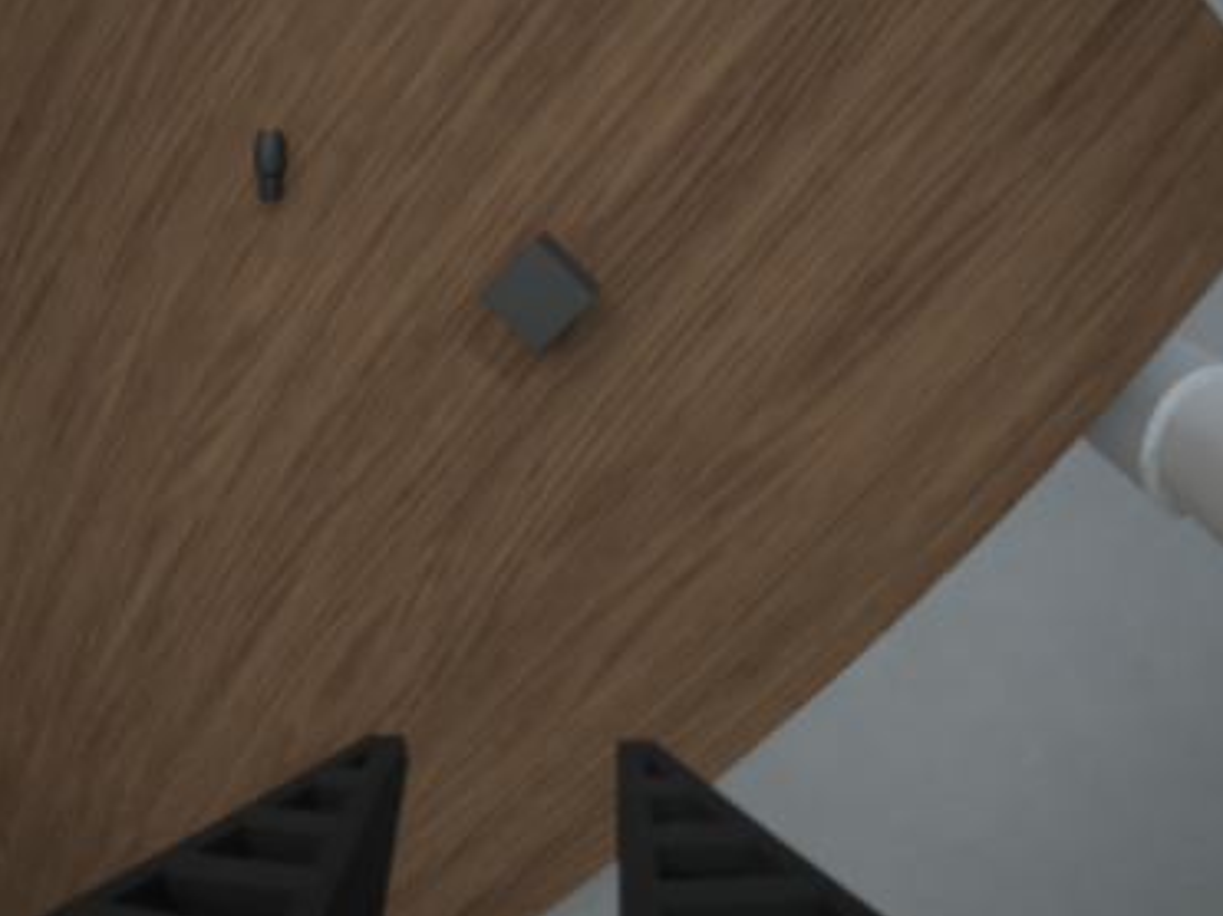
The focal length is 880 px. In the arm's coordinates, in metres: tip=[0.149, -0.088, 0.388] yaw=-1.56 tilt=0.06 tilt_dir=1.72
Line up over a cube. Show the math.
Cube: pixel (538, 291)
Spot straight below the gripper: (615, 265)
Gap right in the picture ~ -0.031 m
Gap up in the picture ~ -0.006 m
Picture right, in the arm's axes = (cos(yaw), sin(yaw)) = (cos(-1.56), sin(-1.56)) = (0.011, -1.000)
Picture up, in the arm's axes = (-sin(yaw), cos(yaw)) = (1.000, 0.011)
Move = gap right * picture right + gap up * picture up = -0.031 * (0.011, -1.000) + (-0.006) * (1.000, 0.011) = (-0.006, 0.031) m
New position = tip + move = (0.149, -0.088) + (-0.006, 0.031) = (0.143, -0.057) m
Length of the move = sqrt((-0.006)**2 + 0.031**2) = 0.032 m
Already lined up (within 0.02 m)? 0.032 >= 0.02, so no
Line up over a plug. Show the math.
Plug: pixel (271, 163)
Spot straight below the gripper: (615, 265)
Gap right in the picture ~ -0.160 m
Gap up in the picture ~ 0.055 m
Picture right, in the arm's axes = (cos(yaw), sin(yaw)) = (cos(-1.56), sin(-1.56)) = (0.011, -1.000)
Picture up, in the arm's axes = (-sin(yaw), cos(yaw)) = (1.000, 0.011)
Move = gap right * picture right + gap up * picture up = -0.160 * (0.011, -1.000) + 0.055 * (1.000, 0.011) = (0.053, 0.161) m
New position = tip + move = (0.149, -0.088) + (0.053, 0.161) = (0.202, 0.073) m
Length of the move = sqrt(0.053**2 + 0.161**2) = 0.169 m
Already lined up (within 0.02 m)? 0.169 >= 0.02, so no
